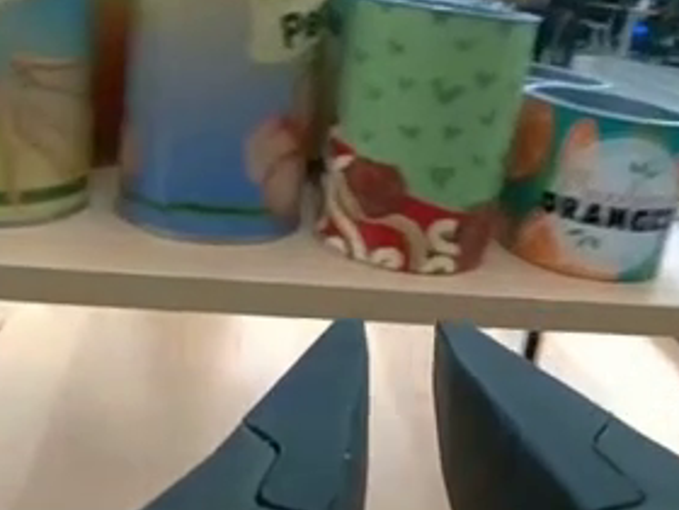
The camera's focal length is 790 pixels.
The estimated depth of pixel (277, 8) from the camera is 23.5 centimeters.
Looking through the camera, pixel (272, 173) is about 25.8 centimeters away.
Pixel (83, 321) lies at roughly 48.9 centimeters from the camera.
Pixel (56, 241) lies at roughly 24.1 centimeters from the camera.
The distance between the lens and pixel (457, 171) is 24.4 centimeters.
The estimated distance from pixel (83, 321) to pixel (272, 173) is 27.7 centimeters.
